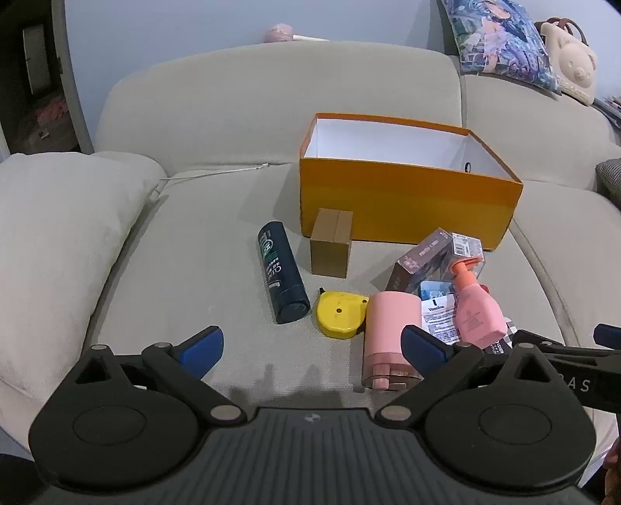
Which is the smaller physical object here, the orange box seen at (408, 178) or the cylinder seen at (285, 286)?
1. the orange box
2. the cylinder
2
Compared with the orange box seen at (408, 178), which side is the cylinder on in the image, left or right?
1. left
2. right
1
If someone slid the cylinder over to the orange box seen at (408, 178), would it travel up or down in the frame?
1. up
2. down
1
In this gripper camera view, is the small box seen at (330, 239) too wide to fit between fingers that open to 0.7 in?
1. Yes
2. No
1
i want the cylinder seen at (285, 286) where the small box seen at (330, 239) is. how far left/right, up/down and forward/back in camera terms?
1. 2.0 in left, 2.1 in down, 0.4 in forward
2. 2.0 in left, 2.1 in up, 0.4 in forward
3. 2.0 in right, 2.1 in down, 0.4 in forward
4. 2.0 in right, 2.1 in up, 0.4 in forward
4
